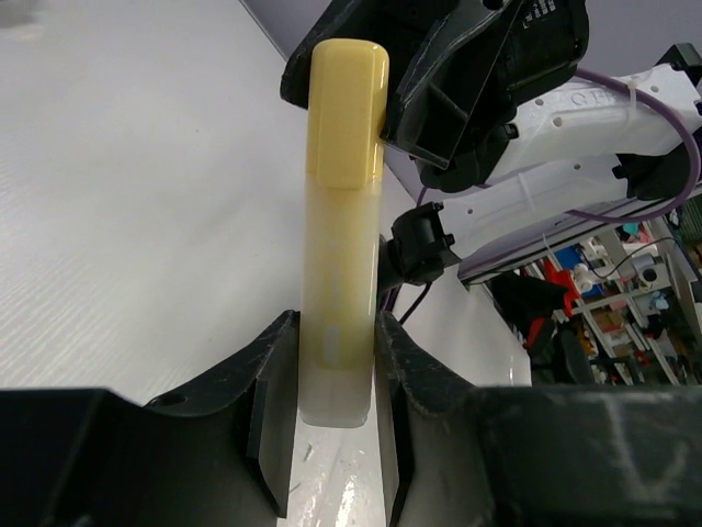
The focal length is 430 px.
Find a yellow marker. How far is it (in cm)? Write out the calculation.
Pixel: (349, 68)
Endpoints: (330, 426), (351, 39)
Apparent size = sqrt((351 - 330)^2 + (426 - 39)^2) = 388 px
Physical size: about 11.6 cm
Distance = focal length * physical size / apparent size = 430 * 11.6 / 388 = 12.9 cm
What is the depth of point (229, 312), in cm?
41.2
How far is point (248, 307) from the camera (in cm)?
43.3
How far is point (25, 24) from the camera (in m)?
0.359
